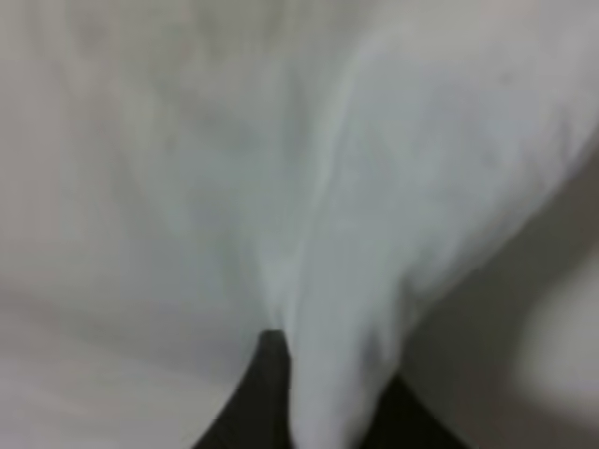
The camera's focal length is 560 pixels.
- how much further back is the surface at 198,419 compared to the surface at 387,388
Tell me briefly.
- Approximately 2.2 cm.
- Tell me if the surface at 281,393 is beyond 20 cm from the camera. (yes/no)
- no
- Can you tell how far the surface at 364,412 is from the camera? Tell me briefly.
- I'd say 9.8 cm.
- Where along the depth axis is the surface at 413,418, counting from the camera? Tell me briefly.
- Close to 8.8 cm.
